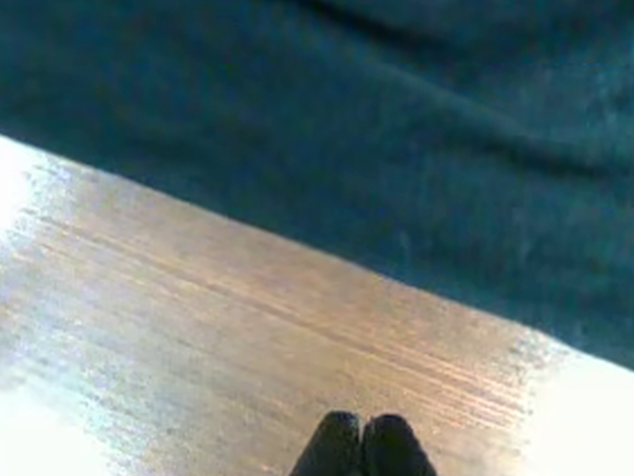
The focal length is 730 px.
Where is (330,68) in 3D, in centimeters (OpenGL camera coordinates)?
(0.4, 4.4, -18.6)

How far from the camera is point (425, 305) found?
21.6cm

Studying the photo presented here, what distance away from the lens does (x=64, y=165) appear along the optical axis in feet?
0.793

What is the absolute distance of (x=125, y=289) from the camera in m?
0.255

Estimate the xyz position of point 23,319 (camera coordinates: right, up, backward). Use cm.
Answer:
(-10.7, -2.9, -27.8)

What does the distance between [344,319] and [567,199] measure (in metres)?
0.079

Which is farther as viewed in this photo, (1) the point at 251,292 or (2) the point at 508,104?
(1) the point at 251,292

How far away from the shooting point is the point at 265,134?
20.5 centimetres

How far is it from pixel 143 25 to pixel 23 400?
0.548ft

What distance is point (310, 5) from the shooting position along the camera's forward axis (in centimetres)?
18.5

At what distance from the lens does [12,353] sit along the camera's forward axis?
0.945 ft

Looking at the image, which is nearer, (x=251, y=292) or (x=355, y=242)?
(x=355, y=242)

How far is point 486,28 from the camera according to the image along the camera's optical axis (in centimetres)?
17.2

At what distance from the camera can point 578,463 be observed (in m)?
0.220

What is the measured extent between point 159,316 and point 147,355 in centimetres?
1.8

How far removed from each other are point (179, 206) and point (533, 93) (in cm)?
11.5

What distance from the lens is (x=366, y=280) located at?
0.219 meters

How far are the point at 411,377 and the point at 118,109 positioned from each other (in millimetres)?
120

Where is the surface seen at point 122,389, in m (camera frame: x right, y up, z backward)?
(-0.070, -0.054, -0.275)

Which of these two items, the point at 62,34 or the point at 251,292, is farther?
the point at 251,292

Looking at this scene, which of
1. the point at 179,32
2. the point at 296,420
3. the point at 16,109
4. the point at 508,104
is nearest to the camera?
the point at 508,104

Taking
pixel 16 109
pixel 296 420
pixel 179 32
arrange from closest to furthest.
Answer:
pixel 179 32 < pixel 16 109 < pixel 296 420
